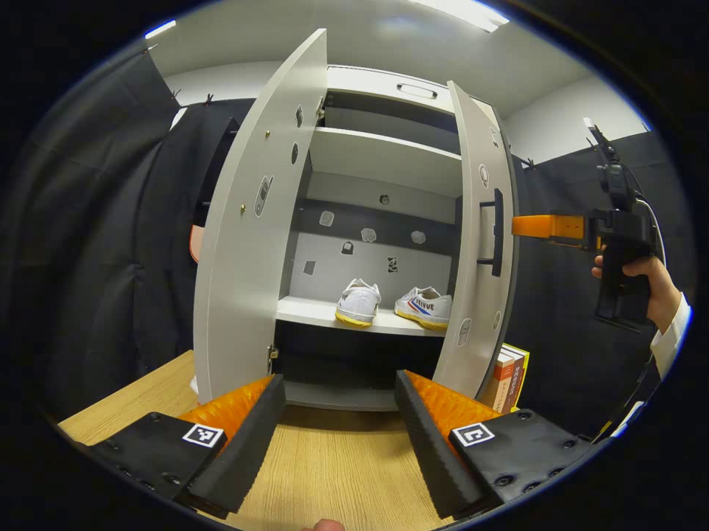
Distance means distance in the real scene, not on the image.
Euclidean distance pixel (248,353) to pixel (175,135): 117 centimetres
depth excess of pixel (205,110) over pixel (255,163): 59 centimetres
viewer distance to pixel (175,135): 70 centimetres
sensor-to-pixel (180,279) distance: 79 centimetres
estimated 3D distance, pixel (377,369) to pixel (180,279): 86 centimetres
Euclidean distance pixel (255,163) to pixel (205,110): 122 centimetres
pixel (248,353) z distance from camera: 28 centimetres
